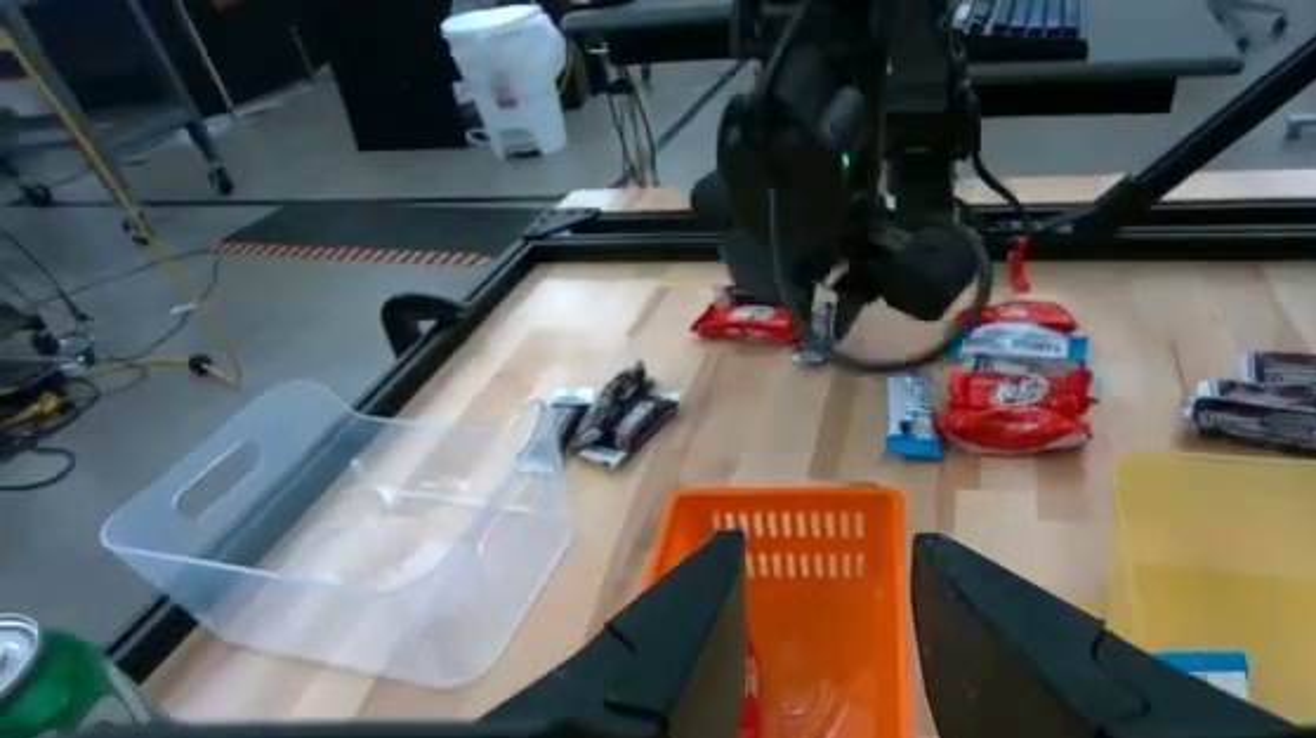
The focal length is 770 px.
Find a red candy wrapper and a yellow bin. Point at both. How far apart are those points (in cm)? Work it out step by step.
Red candy wrapper: at (1055, 392), depth: about 46.8 cm
Yellow bin: at (1298, 562), depth: about 35.8 cm
Difference across the image: about 11.3 cm
Depth difference = 46.8 - 35.8 = 11.0 cm
Distance = sqrt(difference across the image^2 + depth difference^2) = sqrt(11.3^2 + 11.0^2) = 15.8 cm
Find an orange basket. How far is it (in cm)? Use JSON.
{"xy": [826, 550], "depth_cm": 38.0}
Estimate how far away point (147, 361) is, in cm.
274.4
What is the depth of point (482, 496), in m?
0.48
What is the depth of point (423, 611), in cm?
32.9
